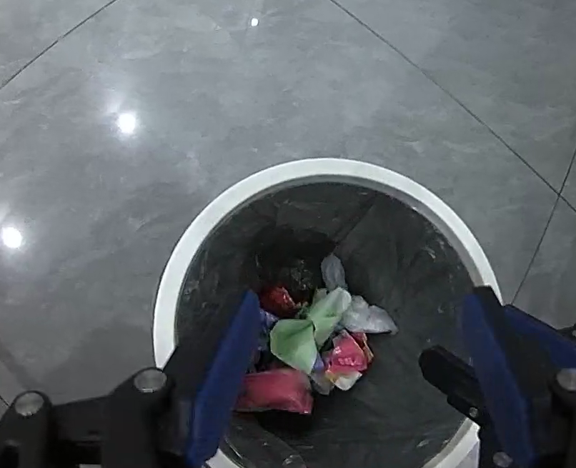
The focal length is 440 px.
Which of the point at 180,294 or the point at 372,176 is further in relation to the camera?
the point at 372,176

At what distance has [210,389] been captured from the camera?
0.088m

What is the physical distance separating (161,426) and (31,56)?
67.3cm

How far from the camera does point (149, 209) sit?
0.535 metres

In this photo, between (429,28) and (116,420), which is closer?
(116,420)

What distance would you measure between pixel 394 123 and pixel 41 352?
0.589 meters

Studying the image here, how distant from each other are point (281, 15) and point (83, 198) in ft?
1.384

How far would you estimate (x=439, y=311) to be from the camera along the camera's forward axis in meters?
0.354

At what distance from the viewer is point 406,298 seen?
1.308ft

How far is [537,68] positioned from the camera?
757mm

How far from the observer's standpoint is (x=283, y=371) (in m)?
0.377

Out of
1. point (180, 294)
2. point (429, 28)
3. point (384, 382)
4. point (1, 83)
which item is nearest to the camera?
point (180, 294)

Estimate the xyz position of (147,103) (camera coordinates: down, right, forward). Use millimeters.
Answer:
(-173, -200, 570)

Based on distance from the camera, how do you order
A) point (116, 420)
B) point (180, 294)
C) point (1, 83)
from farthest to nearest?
1. point (1, 83)
2. point (180, 294)
3. point (116, 420)

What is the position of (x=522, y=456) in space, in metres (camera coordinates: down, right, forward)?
(0.043, 0.040, 0.065)

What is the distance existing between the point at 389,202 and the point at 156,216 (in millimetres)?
321

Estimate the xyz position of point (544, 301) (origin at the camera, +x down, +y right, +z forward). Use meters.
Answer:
(0.118, 0.401, 0.609)

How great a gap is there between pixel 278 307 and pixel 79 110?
0.385 metres

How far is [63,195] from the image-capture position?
1.693 feet

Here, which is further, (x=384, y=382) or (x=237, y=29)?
(x=237, y=29)

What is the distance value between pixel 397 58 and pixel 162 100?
0.390 metres

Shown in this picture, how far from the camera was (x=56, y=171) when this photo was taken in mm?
521

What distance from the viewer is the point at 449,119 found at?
664 mm
